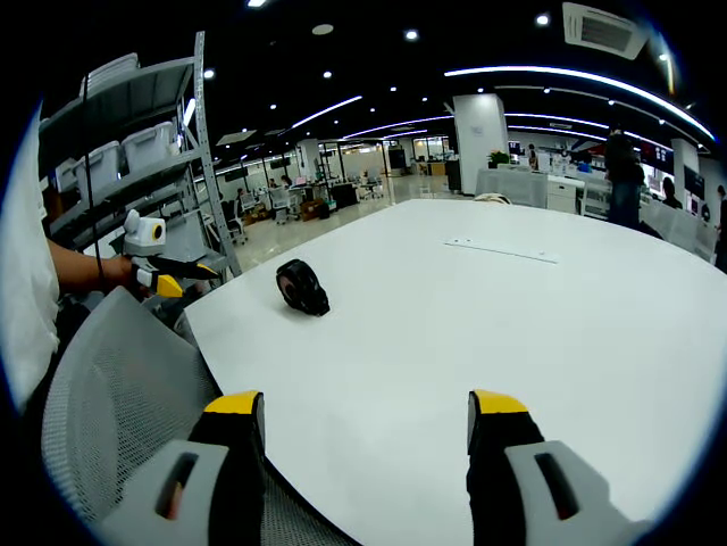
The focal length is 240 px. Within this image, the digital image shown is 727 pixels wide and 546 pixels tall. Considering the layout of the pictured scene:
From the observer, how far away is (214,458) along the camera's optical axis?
0.067 meters

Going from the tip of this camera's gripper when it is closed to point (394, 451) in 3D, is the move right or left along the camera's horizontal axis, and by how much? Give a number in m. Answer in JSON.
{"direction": "right", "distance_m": 0.020}

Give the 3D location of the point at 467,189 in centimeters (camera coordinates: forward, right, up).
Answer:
(478.8, 223.8, 204.6)

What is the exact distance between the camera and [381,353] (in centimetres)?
29.5

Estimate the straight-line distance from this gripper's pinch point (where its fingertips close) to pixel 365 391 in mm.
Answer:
132

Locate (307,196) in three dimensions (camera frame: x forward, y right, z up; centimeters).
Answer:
(523.9, -140.3, 196.7)

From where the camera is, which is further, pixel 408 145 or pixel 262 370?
pixel 408 145

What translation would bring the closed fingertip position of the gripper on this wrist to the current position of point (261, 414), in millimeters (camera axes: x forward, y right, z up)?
(0, -72, -24)

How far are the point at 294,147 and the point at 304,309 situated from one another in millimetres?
6441

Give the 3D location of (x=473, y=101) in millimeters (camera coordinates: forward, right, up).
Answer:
(3804, 2312, 3918)

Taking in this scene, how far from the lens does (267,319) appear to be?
0.404 metres

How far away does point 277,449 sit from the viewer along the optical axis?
18.4 centimetres

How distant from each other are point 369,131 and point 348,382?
6401 millimetres

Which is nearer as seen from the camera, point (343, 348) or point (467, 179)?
point (343, 348)

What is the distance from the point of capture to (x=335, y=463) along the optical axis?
170 millimetres

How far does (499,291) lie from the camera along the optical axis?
0.363 meters

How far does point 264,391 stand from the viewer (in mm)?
256

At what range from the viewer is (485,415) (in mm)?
107

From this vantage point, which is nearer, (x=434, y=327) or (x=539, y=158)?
(x=434, y=327)

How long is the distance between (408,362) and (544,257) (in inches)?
16.47

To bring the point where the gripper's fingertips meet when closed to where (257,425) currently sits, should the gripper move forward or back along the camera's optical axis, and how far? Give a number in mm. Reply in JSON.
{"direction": "back", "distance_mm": 19}

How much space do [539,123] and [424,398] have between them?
24.828 feet

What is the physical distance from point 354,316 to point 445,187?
5.590 m

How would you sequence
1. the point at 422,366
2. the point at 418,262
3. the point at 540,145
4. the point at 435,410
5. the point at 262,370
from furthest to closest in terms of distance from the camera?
the point at 540,145, the point at 418,262, the point at 262,370, the point at 422,366, the point at 435,410

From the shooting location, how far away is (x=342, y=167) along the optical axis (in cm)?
539.9

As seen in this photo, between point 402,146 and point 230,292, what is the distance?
241.60 inches

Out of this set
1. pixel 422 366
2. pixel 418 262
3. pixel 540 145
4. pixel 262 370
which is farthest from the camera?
pixel 540 145
